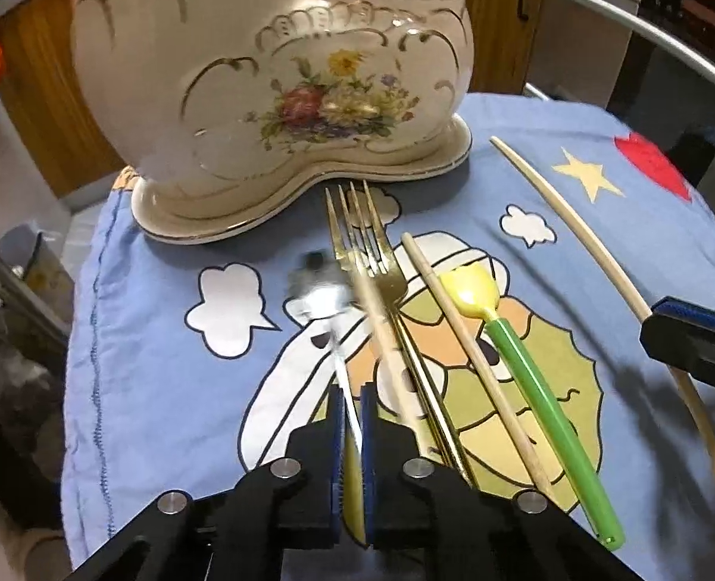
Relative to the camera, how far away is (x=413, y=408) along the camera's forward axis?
125 mm

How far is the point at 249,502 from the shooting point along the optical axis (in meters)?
0.064

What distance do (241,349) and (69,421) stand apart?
0.091 metres

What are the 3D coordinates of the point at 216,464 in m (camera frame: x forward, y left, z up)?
(0.112, 0.050, -0.061)

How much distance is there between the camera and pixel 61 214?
2.907 feet

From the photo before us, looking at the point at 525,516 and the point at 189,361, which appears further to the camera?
the point at 189,361

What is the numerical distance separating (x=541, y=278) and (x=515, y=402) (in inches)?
2.53

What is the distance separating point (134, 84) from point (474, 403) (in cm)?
16.2

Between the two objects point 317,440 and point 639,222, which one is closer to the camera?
point 317,440

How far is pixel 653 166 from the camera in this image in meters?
0.223

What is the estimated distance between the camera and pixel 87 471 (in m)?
0.103

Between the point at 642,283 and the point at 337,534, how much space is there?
192 millimetres

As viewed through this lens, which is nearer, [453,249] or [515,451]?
[515,451]

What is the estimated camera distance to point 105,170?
2.949 feet

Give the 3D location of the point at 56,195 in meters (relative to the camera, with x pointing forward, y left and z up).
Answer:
(0.861, 0.972, 0.323)

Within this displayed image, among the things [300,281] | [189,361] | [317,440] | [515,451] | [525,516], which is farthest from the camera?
[300,281]

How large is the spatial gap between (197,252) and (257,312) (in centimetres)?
4.7

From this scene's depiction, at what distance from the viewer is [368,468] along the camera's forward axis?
0.261 ft

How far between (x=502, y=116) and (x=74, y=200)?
4.108 ft

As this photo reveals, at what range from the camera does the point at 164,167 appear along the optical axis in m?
0.122

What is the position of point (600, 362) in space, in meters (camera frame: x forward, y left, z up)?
(0.133, -0.107, -0.030)

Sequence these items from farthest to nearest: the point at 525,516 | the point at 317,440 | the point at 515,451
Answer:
1. the point at 515,451
2. the point at 317,440
3. the point at 525,516

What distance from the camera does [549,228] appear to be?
0.583 ft
